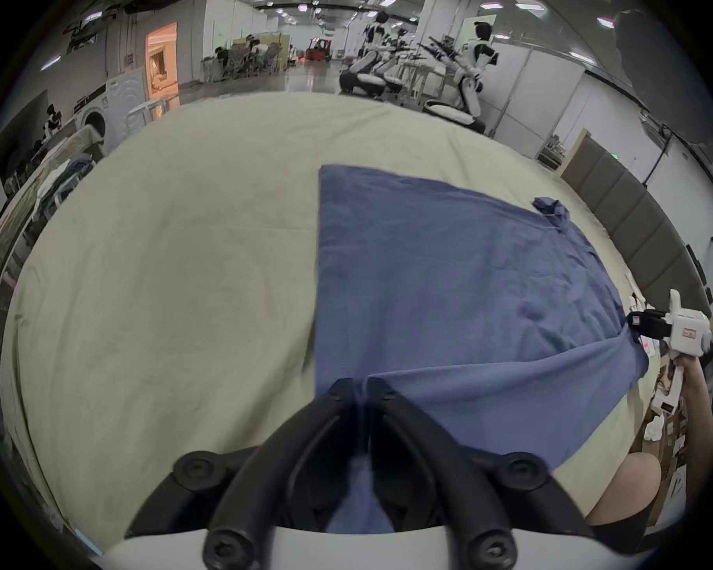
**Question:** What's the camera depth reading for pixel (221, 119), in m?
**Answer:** Approx. 0.365 m

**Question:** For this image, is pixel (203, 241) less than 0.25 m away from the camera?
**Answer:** Yes

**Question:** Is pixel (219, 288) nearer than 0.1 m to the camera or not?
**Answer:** No

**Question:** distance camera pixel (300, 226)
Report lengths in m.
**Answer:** Approx. 0.198 m

